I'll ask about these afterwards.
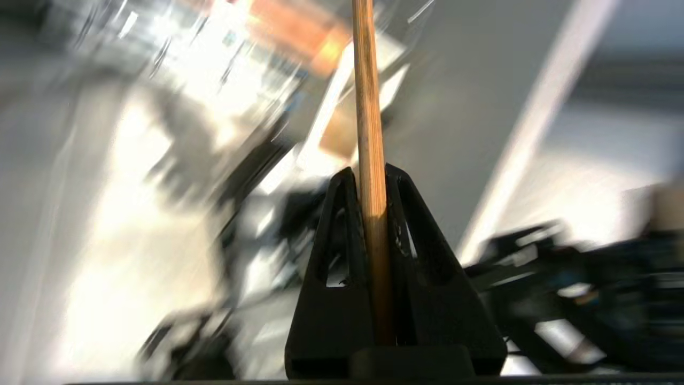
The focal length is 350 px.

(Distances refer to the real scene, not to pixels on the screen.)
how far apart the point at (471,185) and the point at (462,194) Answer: Around 1.2 centimetres, point to point.
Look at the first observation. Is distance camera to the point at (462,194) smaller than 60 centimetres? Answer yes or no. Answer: Yes.
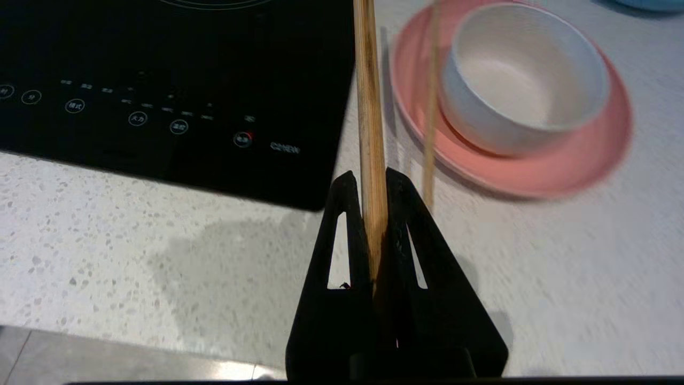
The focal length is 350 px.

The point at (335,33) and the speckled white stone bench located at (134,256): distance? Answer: About 23.9 centimetres, straight-line.
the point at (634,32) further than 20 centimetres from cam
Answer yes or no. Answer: Yes.
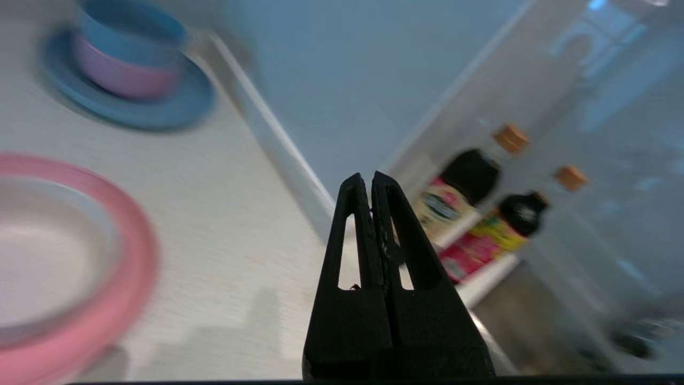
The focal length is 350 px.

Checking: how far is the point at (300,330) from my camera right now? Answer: 35.7 centimetres, roughly.
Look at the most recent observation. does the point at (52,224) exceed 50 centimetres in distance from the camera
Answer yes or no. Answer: No.
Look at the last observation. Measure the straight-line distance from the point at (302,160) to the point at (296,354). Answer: Roughly 25.8 centimetres.
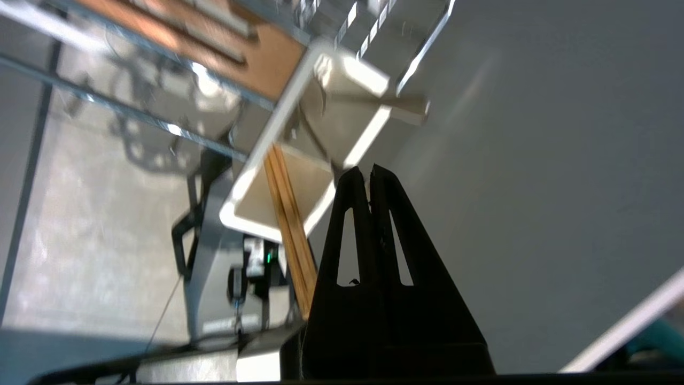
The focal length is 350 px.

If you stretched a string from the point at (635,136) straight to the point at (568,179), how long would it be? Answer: approx 9.5 centimetres
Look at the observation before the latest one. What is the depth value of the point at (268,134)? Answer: 52.1 centimetres.
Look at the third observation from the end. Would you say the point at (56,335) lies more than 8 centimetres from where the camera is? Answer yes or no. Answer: Yes.
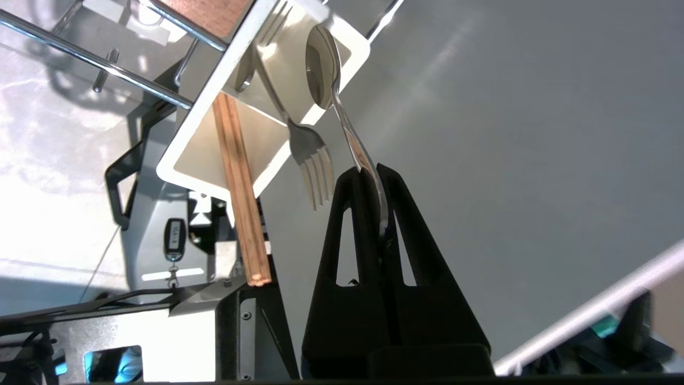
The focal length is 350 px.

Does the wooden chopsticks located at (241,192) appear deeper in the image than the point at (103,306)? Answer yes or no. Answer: No.
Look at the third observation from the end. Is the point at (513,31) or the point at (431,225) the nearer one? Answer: The point at (513,31) is closest.
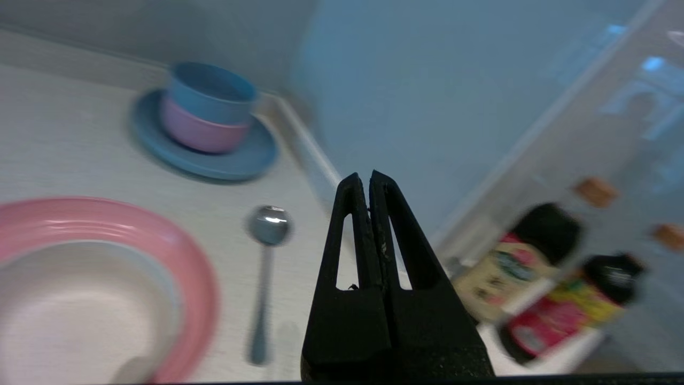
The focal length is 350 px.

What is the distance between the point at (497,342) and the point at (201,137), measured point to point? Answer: That's roughly 46.1 centimetres.
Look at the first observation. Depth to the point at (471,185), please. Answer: 32.9 centimetres.
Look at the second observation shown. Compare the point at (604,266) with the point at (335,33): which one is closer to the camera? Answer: The point at (604,266) is closest.
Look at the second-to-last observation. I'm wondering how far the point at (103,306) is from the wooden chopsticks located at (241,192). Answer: Looks like 25.2 centimetres.
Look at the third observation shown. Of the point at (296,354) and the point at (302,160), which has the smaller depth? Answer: That would be the point at (296,354).
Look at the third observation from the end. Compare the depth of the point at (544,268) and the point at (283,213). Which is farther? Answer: the point at (544,268)
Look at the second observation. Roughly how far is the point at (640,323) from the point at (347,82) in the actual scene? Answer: It's about 27.5 centimetres.
